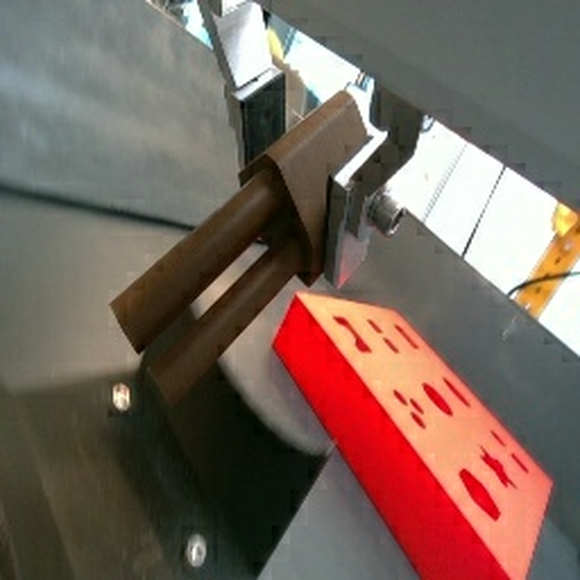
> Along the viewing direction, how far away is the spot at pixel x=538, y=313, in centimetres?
Roughly 51.3 cm from the viewpoint.
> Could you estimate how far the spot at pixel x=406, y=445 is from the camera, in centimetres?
Roughly 26.1 cm.
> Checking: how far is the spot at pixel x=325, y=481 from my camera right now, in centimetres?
26.2 cm.
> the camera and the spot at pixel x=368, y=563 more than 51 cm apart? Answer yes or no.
No.
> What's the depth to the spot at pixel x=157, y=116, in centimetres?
The camera is 40.8 cm from the spot at pixel x=157, y=116.
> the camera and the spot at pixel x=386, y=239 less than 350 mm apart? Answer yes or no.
No.
